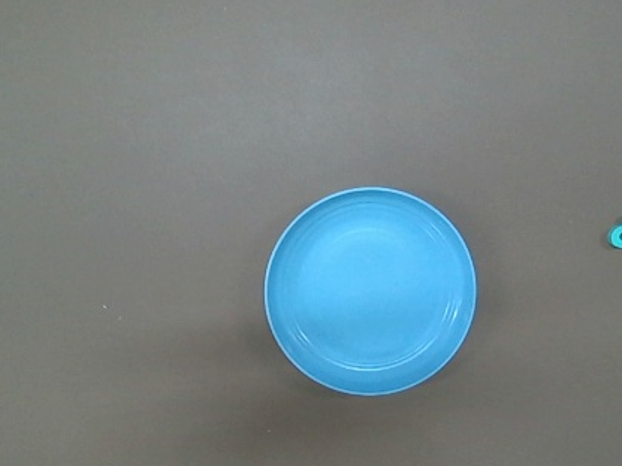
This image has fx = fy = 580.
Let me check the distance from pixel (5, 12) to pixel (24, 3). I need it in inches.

Estimated: 0.8 inches.

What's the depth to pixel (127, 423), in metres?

It's roughly 0.578 metres from the lens.

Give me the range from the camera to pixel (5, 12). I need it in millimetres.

About 549 millimetres.

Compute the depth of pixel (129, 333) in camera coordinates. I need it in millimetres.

It's about 570 millimetres away.

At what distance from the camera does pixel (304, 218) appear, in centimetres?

That's 53.6 centimetres.

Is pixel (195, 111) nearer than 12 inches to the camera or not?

no

